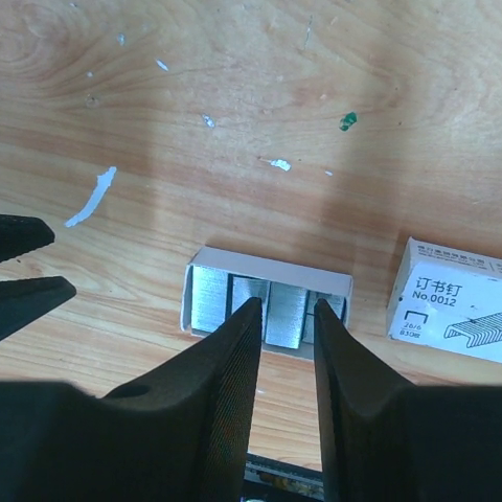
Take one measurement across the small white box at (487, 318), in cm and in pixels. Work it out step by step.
Physical span ≈ 3.2 cm
Opposite edges: (478, 357), (501, 260)
Span in the image = √((501 - 478)² + (357 - 260)²) = 100 px
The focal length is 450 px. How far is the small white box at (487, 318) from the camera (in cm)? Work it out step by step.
Depth = focal length × physical span / span in the image = 450 × 3.2 / 100 = 14.4 cm
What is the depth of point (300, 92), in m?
0.133
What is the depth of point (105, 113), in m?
0.146
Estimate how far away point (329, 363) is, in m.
0.090
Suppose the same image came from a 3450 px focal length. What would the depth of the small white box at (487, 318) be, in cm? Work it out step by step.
Depth = focal length × physical span / span in the image = 3450 × 3.2 / 100 = 110.4 cm
